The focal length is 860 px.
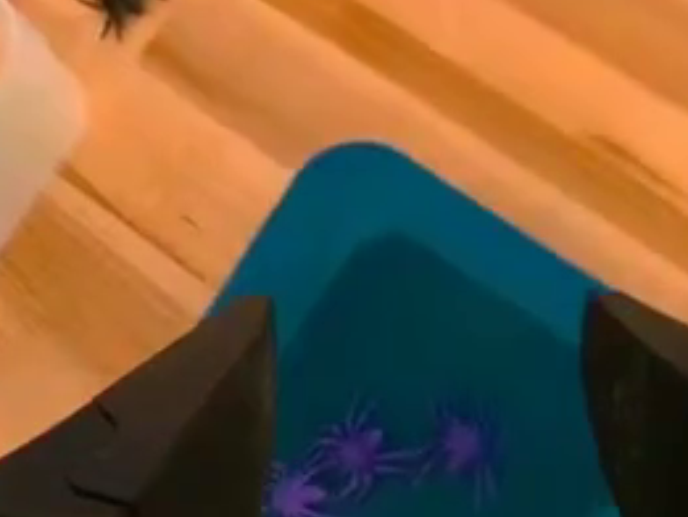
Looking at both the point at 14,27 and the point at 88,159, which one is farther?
the point at 88,159

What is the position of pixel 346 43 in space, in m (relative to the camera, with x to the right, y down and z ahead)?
(0.001, -0.073, 0.285)

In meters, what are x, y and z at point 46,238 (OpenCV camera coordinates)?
(-0.101, -0.007, 0.292)

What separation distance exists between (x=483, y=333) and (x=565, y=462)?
0.146 feet

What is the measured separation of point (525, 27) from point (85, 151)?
155 mm

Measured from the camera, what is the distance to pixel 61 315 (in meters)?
0.288

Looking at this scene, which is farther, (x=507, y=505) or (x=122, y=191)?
(x=122, y=191)

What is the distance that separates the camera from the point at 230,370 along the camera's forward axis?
8.1 cm

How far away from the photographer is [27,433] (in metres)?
0.285

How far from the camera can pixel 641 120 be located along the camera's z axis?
269 mm

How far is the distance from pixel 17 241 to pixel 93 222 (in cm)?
2.8

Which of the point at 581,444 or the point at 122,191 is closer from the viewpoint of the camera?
the point at 581,444

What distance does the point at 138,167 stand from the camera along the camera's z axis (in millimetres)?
290

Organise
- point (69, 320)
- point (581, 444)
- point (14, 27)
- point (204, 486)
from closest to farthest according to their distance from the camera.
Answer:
point (204, 486), point (14, 27), point (581, 444), point (69, 320)

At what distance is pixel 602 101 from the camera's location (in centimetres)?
27.1

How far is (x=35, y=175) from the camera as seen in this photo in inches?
11.08

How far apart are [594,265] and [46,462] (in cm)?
22.4

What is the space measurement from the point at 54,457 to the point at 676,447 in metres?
0.055

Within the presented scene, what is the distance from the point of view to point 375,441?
0.266 meters

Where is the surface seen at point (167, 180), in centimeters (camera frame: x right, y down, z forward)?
(-5.9, -2.7, 28.8)

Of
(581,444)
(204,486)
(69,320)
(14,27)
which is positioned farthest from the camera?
(69,320)

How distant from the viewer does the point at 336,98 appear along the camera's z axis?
283 millimetres

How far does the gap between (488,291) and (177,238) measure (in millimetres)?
103
